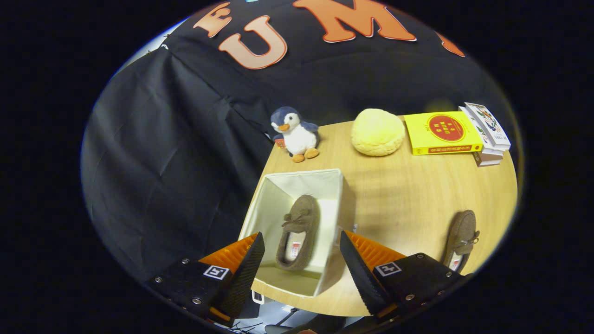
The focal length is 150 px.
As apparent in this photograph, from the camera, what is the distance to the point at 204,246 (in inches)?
24.73

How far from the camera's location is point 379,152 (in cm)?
40.8

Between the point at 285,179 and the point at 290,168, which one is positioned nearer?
the point at 285,179

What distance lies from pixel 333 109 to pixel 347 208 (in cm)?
55.9

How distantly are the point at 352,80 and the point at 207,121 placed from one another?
82.7 centimetres

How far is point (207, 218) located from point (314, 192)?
0.671 metres

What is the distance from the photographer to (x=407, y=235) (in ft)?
0.917

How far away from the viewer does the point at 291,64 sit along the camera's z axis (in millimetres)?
493

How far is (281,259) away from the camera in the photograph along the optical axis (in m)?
0.348

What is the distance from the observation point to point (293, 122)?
0.489 metres

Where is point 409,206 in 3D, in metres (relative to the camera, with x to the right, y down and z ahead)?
(0.284, 0.099, 0.321)

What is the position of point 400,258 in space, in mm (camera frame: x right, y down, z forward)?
(72, 71, 76)

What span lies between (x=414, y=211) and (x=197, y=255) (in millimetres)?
991

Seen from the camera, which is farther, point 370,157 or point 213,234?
point 213,234

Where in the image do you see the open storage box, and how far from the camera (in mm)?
(278, 195), 414 mm

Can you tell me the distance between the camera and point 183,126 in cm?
63.5

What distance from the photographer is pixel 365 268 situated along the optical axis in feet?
0.241

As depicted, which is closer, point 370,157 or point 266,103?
point 370,157
